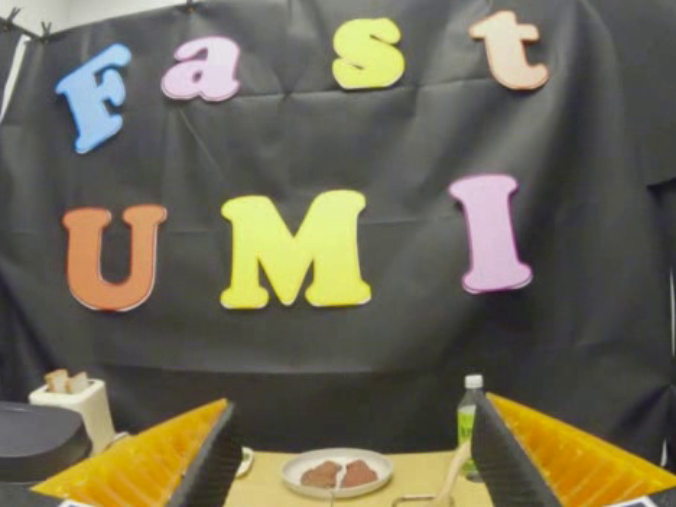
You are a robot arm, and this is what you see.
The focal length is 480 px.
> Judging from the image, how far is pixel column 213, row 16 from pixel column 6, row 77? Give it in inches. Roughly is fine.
I get 30 inches.
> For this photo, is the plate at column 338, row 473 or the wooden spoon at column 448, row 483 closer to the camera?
The wooden spoon is closer to the camera.
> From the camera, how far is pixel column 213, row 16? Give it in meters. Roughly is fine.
Close to 1.22 meters.
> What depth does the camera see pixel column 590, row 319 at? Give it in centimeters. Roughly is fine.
101 centimeters.
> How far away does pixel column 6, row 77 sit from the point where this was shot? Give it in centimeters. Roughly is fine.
Close to 116 centimeters.
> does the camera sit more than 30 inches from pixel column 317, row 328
yes
